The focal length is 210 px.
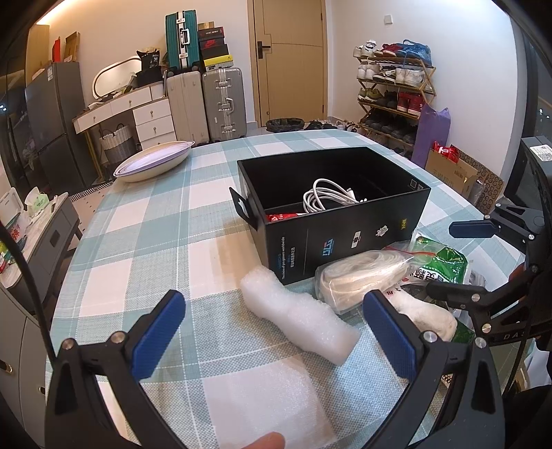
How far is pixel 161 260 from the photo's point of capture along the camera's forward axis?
212mm

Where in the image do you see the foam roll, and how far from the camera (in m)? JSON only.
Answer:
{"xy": [298, 319], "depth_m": 0.124}

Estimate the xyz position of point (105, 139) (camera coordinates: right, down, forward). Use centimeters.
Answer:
(-152.6, -81.3, 131.8)

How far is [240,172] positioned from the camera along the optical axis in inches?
8.21

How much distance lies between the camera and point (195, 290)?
18.3cm

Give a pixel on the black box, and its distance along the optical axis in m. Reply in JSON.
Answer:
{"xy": [345, 235], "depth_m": 0.168}

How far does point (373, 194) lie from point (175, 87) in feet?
6.020

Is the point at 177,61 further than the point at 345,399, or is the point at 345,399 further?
the point at 177,61

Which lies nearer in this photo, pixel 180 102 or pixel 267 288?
pixel 267 288

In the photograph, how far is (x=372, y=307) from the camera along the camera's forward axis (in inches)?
3.79

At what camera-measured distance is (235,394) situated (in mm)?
113

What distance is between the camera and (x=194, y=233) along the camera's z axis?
245 millimetres

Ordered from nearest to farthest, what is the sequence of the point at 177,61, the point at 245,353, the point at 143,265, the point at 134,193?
the point at 245,353
the point at 143,265
the point at 134,193
the point at 177,61

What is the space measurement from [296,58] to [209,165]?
2350 millimetres

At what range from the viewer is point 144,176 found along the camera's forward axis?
353 millimetres

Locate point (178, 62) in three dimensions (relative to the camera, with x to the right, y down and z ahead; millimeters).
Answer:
(-812, -1403, 1222)

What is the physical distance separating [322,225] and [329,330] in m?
0.074

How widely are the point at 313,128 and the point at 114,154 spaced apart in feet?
6.289

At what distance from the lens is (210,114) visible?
1.598 m
